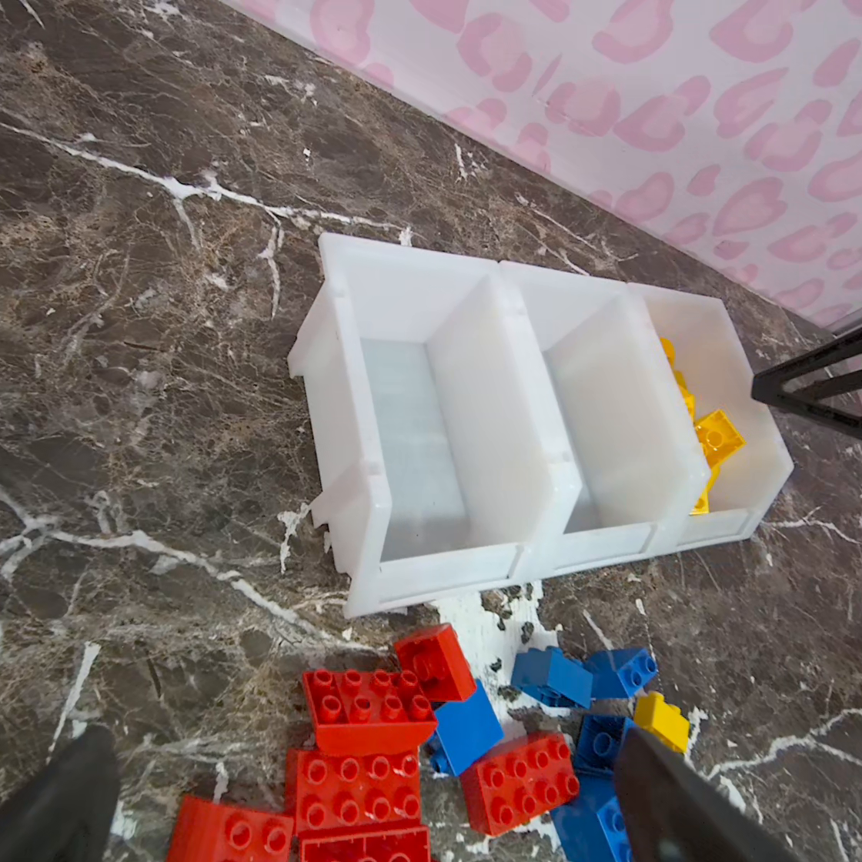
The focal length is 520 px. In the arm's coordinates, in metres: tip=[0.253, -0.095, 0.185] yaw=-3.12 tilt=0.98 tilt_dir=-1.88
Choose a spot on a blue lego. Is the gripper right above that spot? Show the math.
Blue lego: at (552, 675)
Going straight down, the gripper lands at: (198, 730)
Gap right in the picture ≈ 0.187 m
Gap up in the picture ≈ 0.025 m
Picture right, in the arm's axes = (cos(yaw), sin(yaw)) = (cos(-3.12), sin(-3.12)) = (-1.000, -0.022)
Picture up, in the arm's axes = (-sin(yaw), cos(yaw)) = (0.022, -1.000)
Move = gap right * picture right + gap up * picture up = 0.187 * (-1.000, -0.022) + 0.025 * (0.022, -1.000) = (-0.186, -0.029) m
New position = tip + move = (0.253, -0.095) + (-0.186, -0.029) = (0.067, -0.124) m
Length of the move = sqrt((-0.186)^2 + (-0.029)^2) = 0.188 m
Lined up (within 0.02 m)? 0.188 >= 0.02, so no
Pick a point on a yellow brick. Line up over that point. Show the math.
Yellow brick: at (649, 706)
Going straight down, the gripper lands at: (198, 730)
Gap right in the picture ≈ 0.284 m
Gap up in the picture ≈ 0.010 m
Picture right, in the arm's axes = (cos(yaw), sin(yaw)) = (cos(-3.12), sin(-3.12)) = (-1.000, -0.022)
Picture up, in the arm's axes = (-sin(yaw), cos(yaw)) = (0.022, -1.000)
Move = gap right * picture right + gap up * picture up = 0.284 * (-1.000, -0.022) + 0.010 * (0.022, -1.000) = (-0.284, -0.016) m
New position = tip + move = (0.253, -0.095) + (-0.284, -0.016) = (-0.031, -0.111) m
Length of the move = sqrt((-0.284)^2 + (-0.016)^2) = 0.284 m
Already lined up (within 0.02 m)? 0.284 >= 0.02, so no
